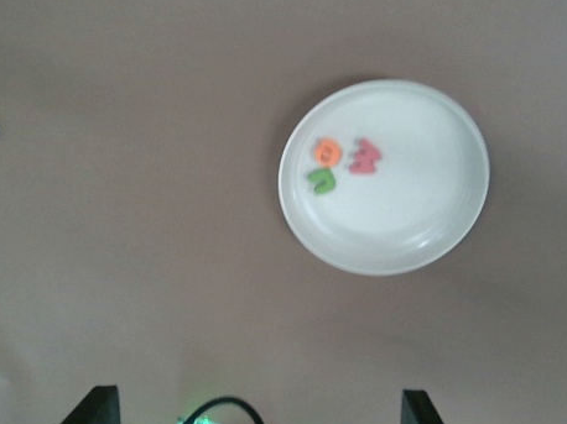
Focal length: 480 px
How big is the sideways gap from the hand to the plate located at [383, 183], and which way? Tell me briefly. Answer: For the plate located at [383, 183]: 10.0 cm right.
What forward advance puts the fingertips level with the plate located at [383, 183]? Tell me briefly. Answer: The plate located at [383, 183]: 32.3 cm.
